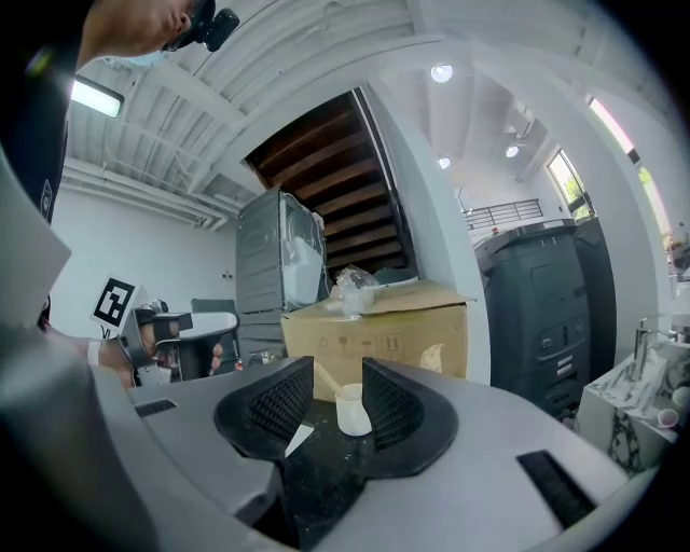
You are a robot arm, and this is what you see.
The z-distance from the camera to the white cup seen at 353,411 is 277 millimeters.
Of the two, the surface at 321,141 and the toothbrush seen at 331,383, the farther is the surface at 321,141.
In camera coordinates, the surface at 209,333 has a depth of 153 millimeters.
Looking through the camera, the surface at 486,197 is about 2369 millimeters away.
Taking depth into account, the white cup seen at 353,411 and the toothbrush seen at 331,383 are 76 millimeters apart.
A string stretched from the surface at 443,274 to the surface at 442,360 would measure 443 millimeters.
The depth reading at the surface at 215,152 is 1074 millimeters.
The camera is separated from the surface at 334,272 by 2484 millimeters.
